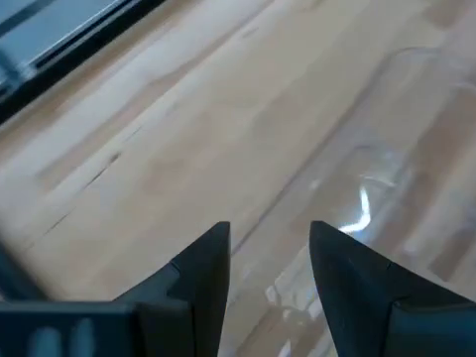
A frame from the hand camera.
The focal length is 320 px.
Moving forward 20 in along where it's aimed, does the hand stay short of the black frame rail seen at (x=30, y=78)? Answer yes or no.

no

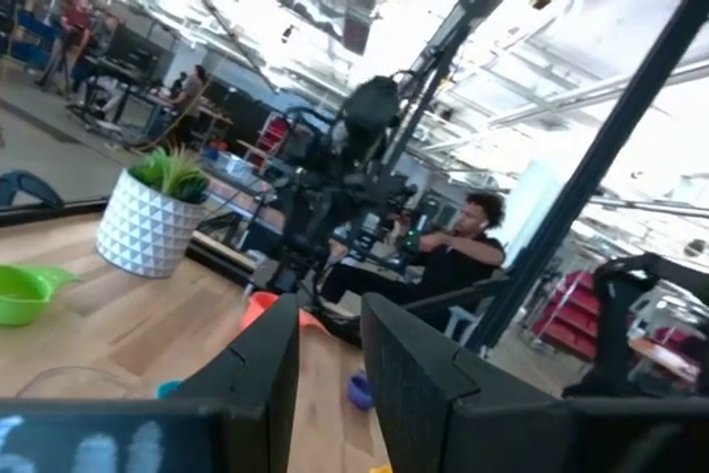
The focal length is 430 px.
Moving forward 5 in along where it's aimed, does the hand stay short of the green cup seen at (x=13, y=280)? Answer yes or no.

yes

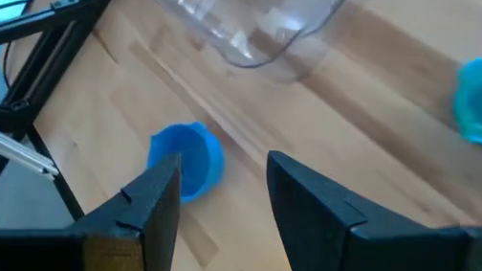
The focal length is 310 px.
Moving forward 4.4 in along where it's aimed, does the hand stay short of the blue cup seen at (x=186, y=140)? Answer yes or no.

yes

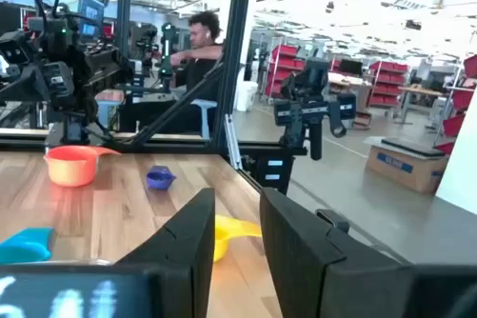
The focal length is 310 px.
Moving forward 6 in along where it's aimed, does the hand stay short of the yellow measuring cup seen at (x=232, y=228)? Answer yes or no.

yes

